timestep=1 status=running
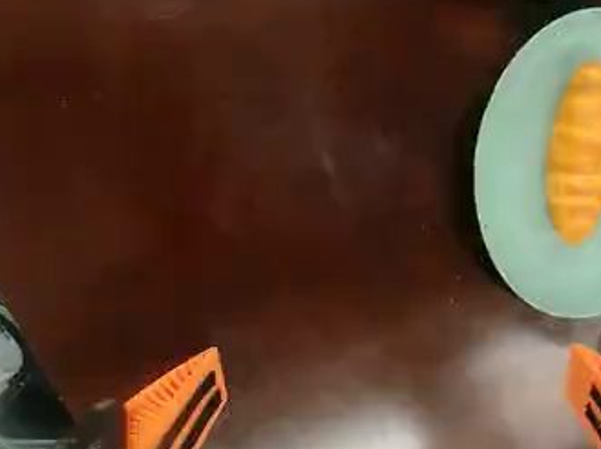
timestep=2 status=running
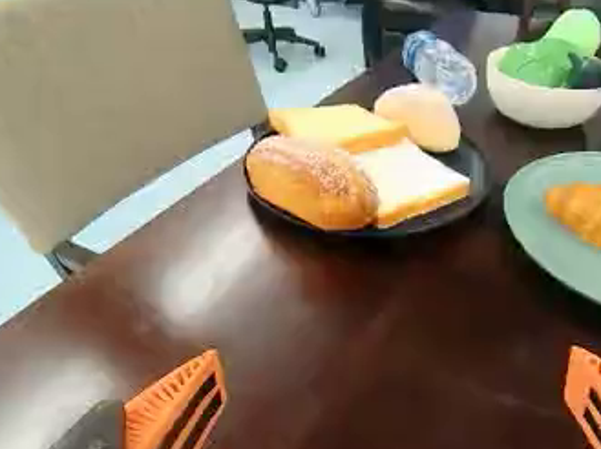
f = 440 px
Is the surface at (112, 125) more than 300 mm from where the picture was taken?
yes
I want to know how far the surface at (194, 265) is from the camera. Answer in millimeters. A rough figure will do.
386
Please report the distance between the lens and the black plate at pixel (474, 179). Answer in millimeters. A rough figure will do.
444
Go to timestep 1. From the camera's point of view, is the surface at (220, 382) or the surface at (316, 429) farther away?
surface at (316, 429)
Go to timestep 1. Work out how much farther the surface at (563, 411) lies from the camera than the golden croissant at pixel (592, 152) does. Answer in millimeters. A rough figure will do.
72
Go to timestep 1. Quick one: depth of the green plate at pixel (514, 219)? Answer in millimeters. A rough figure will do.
342
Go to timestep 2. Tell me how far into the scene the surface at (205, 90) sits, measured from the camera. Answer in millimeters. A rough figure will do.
774
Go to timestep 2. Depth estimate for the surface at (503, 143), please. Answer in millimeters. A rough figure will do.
527
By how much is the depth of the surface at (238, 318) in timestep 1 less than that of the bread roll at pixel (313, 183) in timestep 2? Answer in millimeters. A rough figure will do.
52
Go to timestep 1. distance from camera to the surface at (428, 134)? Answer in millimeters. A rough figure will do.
327
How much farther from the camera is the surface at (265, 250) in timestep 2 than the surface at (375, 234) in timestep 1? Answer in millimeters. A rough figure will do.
69
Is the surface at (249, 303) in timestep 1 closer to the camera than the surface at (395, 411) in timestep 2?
no
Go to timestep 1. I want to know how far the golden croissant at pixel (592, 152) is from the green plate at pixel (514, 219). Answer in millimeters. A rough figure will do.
79
